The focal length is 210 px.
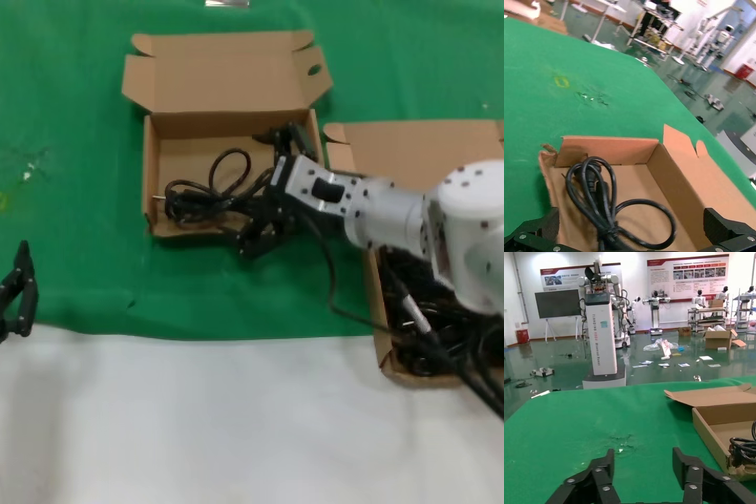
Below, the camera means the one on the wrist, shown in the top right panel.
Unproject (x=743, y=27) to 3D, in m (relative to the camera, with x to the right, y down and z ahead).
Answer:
(3.077, -2.672, 5.793)

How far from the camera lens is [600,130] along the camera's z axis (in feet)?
1.290

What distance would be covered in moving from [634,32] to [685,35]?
1719 millimetres

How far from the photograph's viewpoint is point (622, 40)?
444.3 centimetres

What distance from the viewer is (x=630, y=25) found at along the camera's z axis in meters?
5.185

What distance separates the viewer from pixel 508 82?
1.181ft

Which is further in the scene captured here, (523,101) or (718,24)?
(718,24)

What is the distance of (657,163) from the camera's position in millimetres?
362

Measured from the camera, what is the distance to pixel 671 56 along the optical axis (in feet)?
17.925

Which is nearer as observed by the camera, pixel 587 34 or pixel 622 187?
pixel 622 187

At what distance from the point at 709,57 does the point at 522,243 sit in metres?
6.537

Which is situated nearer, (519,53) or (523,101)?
(523,101)

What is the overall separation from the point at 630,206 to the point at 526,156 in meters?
0.162

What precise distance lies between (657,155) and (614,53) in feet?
1.766

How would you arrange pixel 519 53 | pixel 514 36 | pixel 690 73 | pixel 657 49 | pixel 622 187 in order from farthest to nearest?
1. pixel 690 73
2. pixel 657 49
3. pixel 514 36
4. pixel 519 53
5. pixel 622 187

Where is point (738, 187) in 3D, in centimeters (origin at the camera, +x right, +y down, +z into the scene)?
(24.7, 14.1, 48.3)

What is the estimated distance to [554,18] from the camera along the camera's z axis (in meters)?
1.965

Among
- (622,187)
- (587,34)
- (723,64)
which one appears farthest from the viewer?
(723,64)

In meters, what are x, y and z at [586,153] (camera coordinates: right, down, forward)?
(-0.062, 0.039, 0.289)

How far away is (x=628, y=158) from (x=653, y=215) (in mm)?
96

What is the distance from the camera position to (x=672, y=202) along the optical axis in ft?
1.094

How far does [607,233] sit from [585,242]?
4.2 centimetres

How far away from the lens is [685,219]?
0.314 metres
